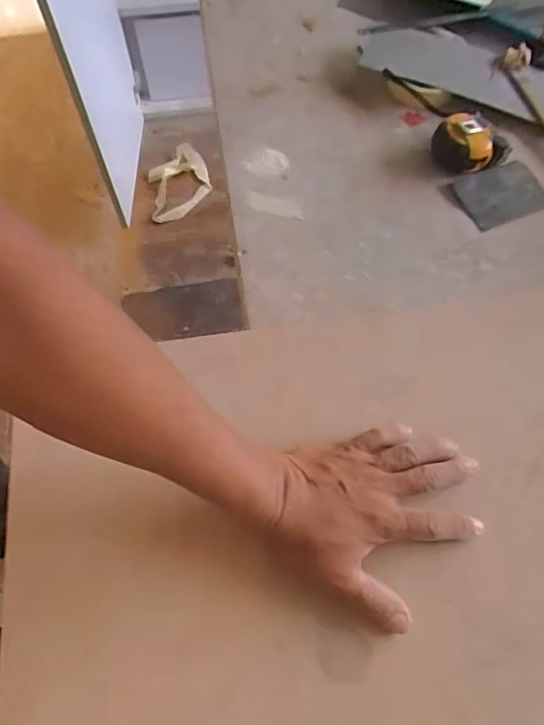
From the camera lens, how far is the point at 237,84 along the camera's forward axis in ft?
2.36

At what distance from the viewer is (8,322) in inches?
9.20

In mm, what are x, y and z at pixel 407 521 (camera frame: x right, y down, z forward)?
(105, 123, 385)

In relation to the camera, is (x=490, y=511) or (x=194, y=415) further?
(x=490, y=511)

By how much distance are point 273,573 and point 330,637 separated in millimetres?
62

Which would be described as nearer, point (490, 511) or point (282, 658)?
point (282, 658)

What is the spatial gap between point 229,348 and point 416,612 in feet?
0.91

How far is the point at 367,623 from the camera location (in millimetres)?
381

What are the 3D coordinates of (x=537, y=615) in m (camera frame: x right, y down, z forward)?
(0.207, 0.197, 0.387)

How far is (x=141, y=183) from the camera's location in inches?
65.41

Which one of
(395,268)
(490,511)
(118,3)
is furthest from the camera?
(118,3)

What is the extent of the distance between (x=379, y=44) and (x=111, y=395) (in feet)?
2.14

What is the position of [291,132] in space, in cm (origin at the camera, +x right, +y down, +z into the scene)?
(2.5, -29.7, 64.1)

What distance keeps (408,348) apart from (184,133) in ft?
5.08

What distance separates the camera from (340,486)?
392 millimetres

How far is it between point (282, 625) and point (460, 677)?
0.14 m

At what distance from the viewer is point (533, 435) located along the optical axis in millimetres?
455

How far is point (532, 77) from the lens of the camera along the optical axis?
2.198 ft

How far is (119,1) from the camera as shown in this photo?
4.527 feet

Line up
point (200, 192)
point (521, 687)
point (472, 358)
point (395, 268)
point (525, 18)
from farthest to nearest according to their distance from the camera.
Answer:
point (200, 192) → point (525, 18) → point (395, 268) → point (472, 358) → point (521, 687)

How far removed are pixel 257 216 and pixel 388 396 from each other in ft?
0.90

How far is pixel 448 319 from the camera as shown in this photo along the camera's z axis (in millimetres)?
500
